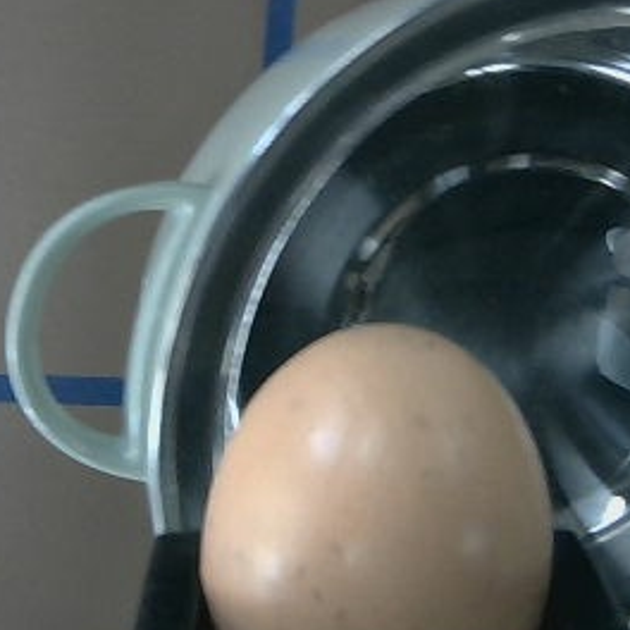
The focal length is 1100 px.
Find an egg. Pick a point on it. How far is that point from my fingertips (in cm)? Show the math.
Where the fingertips would meet: at (363, 598), depth: about 16.0 cm
Egg: at (375, 561), depth: about 12.2 cm
Forward = object depth - fingertip depth = 12.2 - 16.0 = -3.8 cm
Right of the fingertips: about -0.2 cm
Down from the fingertips: about -1.8 cm
Distance = sqrt(forward^2 + right^2 + down^2) = sqrt((-3.8)^2 + (-0.2)^2 + (-1.8)^2) = 4.2 cm
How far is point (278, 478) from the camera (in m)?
0.129
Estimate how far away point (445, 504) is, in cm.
12.6
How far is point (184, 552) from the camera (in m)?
0.148
